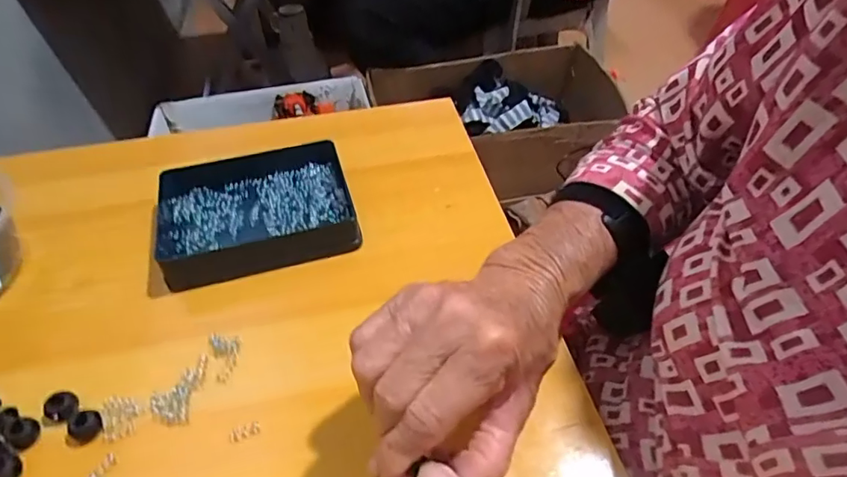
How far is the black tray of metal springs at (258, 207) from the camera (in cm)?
42.0
